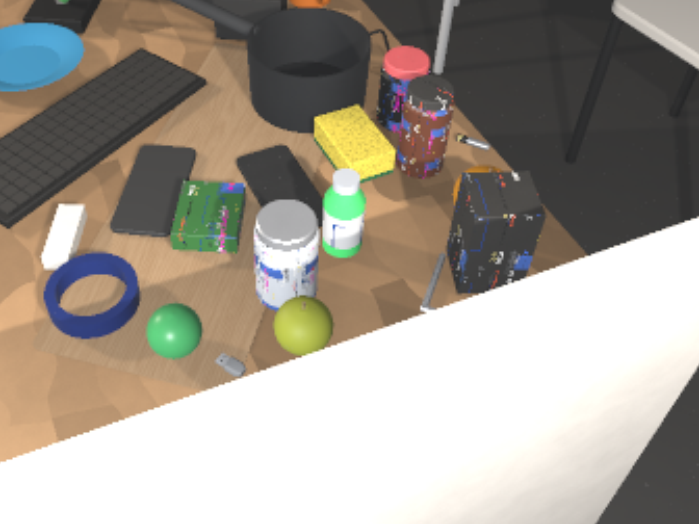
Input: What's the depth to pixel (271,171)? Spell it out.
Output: one thousand one millimetres
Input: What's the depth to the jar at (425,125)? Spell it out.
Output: nine hundred forty-six millimetres
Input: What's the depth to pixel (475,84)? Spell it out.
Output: two thousand two hundred twenty-three millimetres
